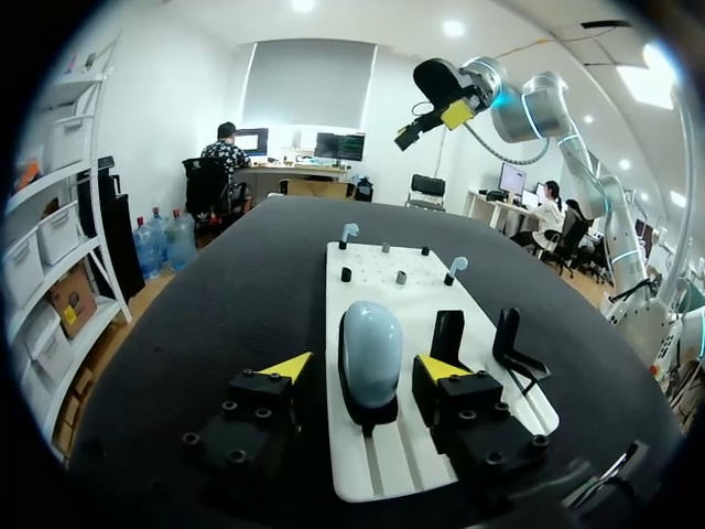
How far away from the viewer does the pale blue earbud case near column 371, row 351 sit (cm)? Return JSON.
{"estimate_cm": 9.2}
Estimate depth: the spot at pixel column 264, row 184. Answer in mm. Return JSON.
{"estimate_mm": 2434}
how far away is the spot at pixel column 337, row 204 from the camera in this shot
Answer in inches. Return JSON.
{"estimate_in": 23.1}
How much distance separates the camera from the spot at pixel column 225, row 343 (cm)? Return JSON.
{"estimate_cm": 14.9}
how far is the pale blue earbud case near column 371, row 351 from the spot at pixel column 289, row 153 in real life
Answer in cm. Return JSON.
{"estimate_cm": 286.9}
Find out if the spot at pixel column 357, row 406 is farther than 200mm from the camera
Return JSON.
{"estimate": false}
